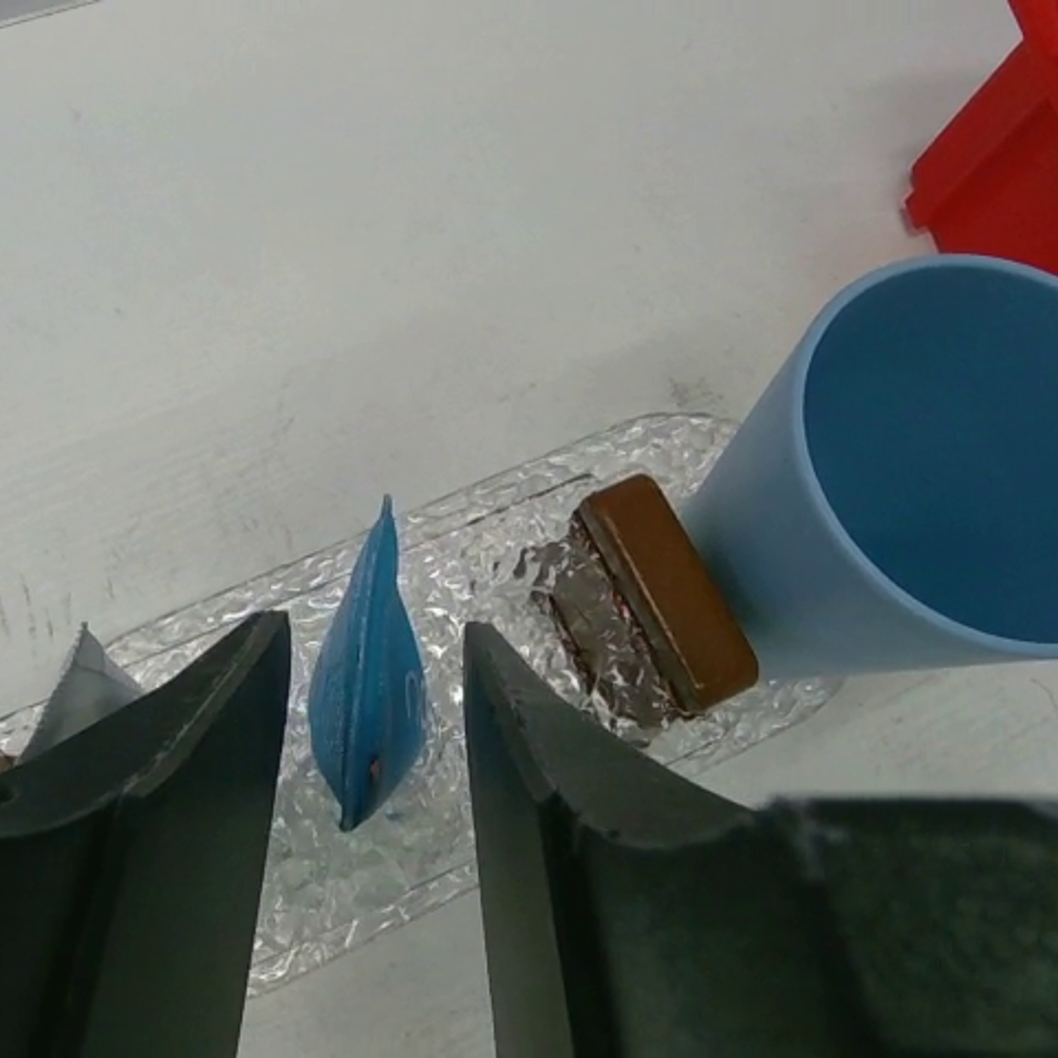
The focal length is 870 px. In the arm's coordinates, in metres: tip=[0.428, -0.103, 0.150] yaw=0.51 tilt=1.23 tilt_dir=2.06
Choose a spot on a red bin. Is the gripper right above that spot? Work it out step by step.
Red bin: pixel (1010, 181)
Spot straight below the gripper: (371, 638)
Gap right in the image: about 0.221 m
Gap up in the image: about 0.189 m
Image right, in the arm's axes = (cos(yaw), sin(yaw)) = (cos(0.51), sin(0.51)) = (0.873, 0.488)
Image up, in the arm's axes = (-sin(yaw), cos(yaw)) = (-0.488, 0.873)
Move = gap right * image right + gap up * image up = 0.221 * (0.873, 0.488) + 0.189 * (-0.488, 0.873) = (0.101, 0.273) m
Target = tip + move = (0.428, -0.103) + (0.101, 0.273) = (0.529, 0.170) m
Distance to move = sqrt(0.101^2 + 0.273^2) = 0.291 m
Lined up (within 0.02 m)? 0.291 >= 0.02, so no
